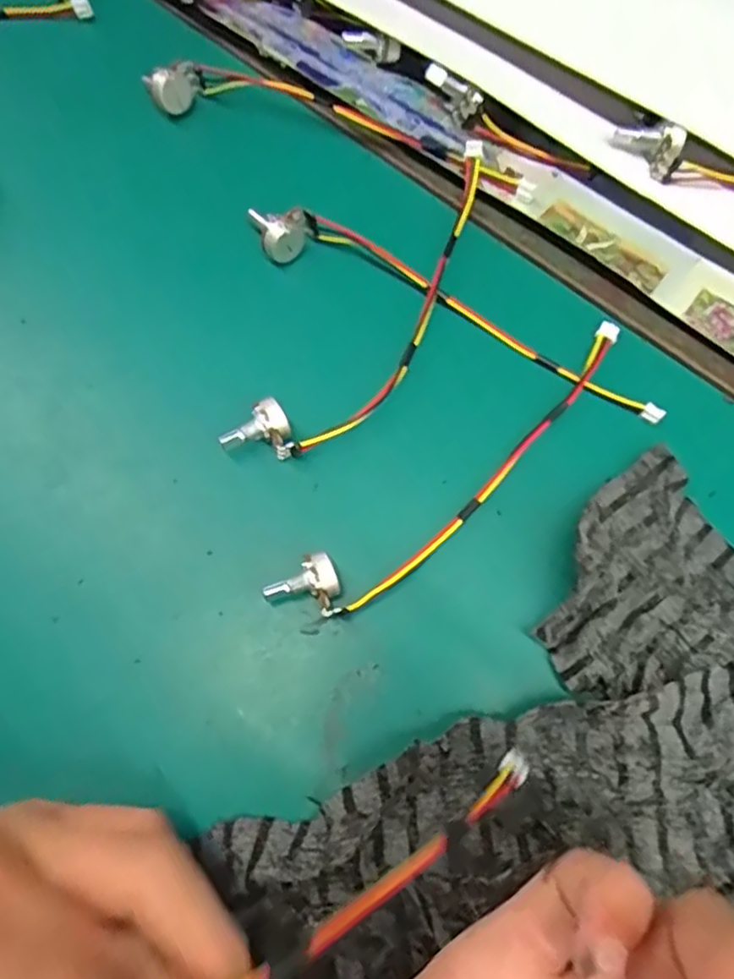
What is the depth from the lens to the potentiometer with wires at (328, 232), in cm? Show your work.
Opposite edges: (260, 240), (664, 411)
Physical size across the view ~ 17.1 cm
Size in the image = sqrt((664 - 260)**2 + (411 - 240)**2) = 439 px
Focal length ~ 680 px
Depth = focal length * physical size / size in the image = 680 * 17.1 / 439 = 26.5 cm
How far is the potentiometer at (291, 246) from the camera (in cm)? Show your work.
Opposite edges: (479, 142), (225, 446)
Physical size across the view ~ 15.1 cm
Size in the image = sqrt((479 - 225)**2 + (446 - 142)**2) = 396 px
Depth = focal length * physical size / size in the image = 680 * 15.1 / 396 = 25.9 cm
